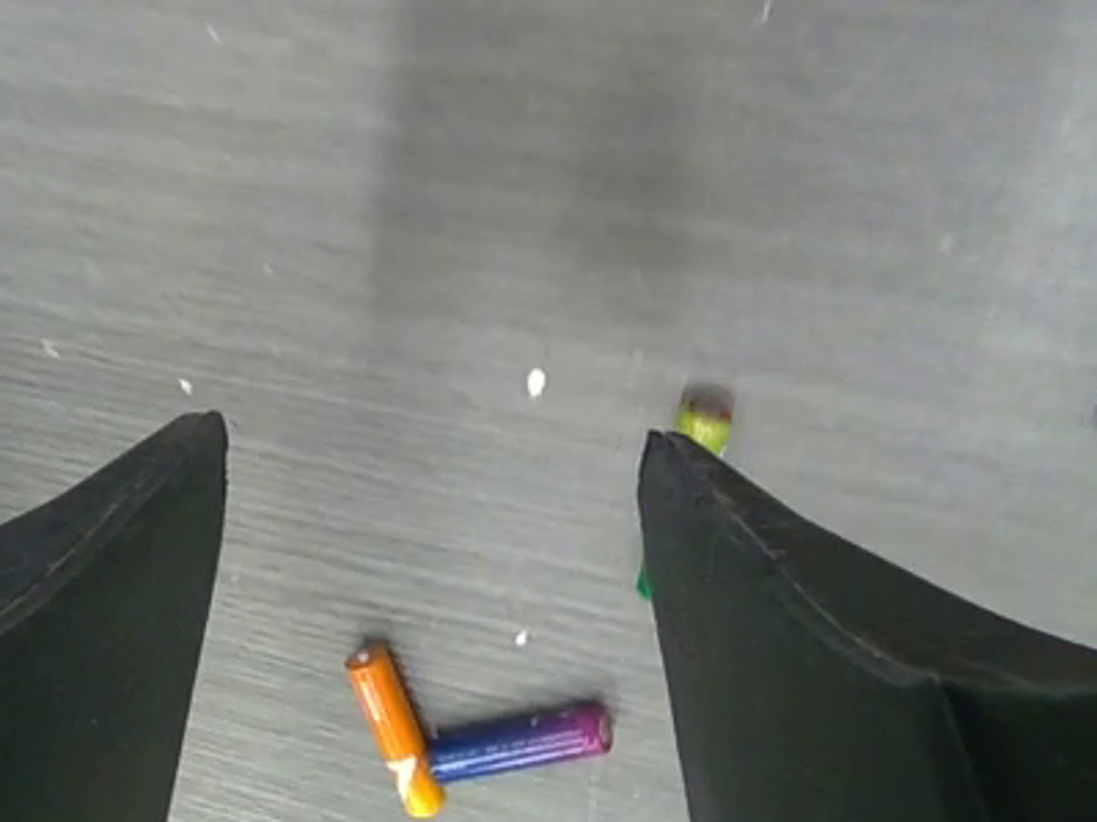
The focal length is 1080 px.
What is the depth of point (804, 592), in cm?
8.9
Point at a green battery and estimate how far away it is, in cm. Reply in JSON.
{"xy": [705, 408], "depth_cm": 21.4}
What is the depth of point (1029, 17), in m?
0.178
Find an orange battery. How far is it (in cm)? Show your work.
Location: (375, 680)
Endpoints: (362, 646), (429, 814)
Apparent span = √((429 − 362)² + (814 − 646)²) = 181 px
Real span ≈ 4.4 cm
Distance = focal length × real span / apparent span = 1080 × 4.4 / 181 = 26.3 cm
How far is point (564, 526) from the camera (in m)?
0.230
